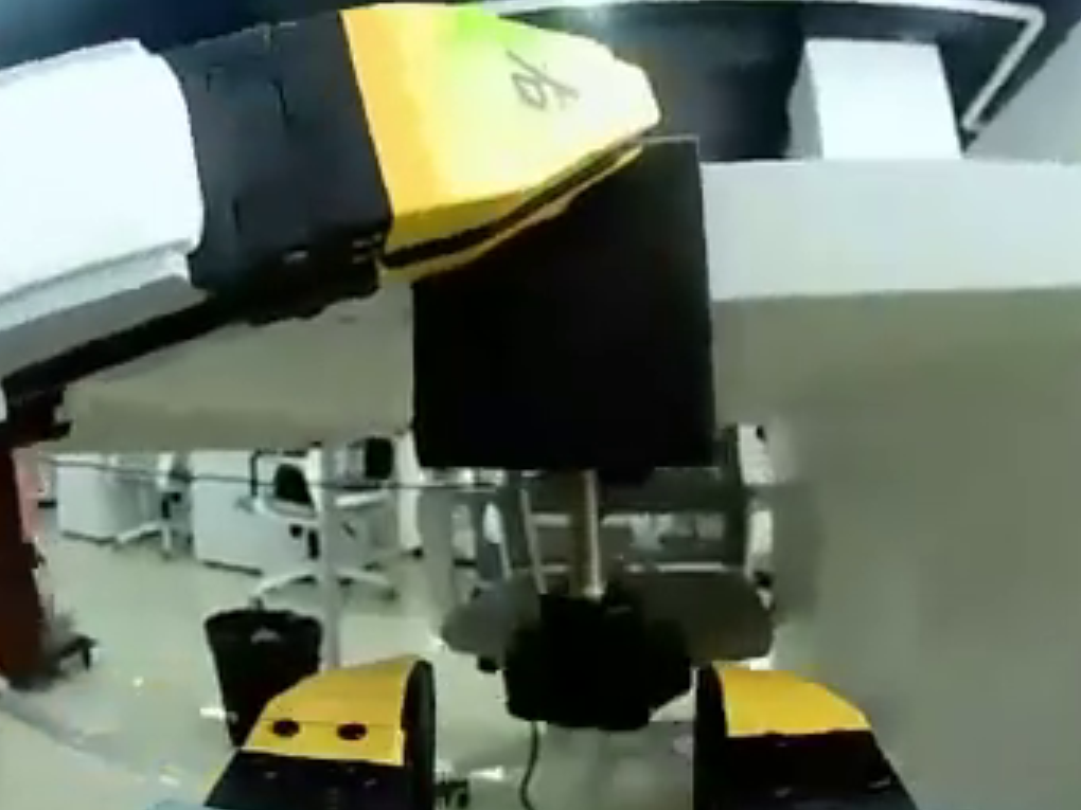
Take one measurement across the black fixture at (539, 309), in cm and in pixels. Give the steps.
Physical size ≈ 4.8 cm
Edges: (414, 309), (707, 309)
Size in the image = 707 − 414 = 293 px
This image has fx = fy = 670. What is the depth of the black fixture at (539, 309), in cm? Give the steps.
Depth = focal length × physical size ÷ size in the image = 670 × 4.8 ÷ 293 = 11.0 cm
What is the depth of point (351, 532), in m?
3.145
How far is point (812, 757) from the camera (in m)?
0.071
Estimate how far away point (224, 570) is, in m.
2.904
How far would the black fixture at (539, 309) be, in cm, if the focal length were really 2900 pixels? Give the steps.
Depth = focal length × physical size ÷ size in the image = 2900 × 4.8 ÷ 293 = 47.5 cm
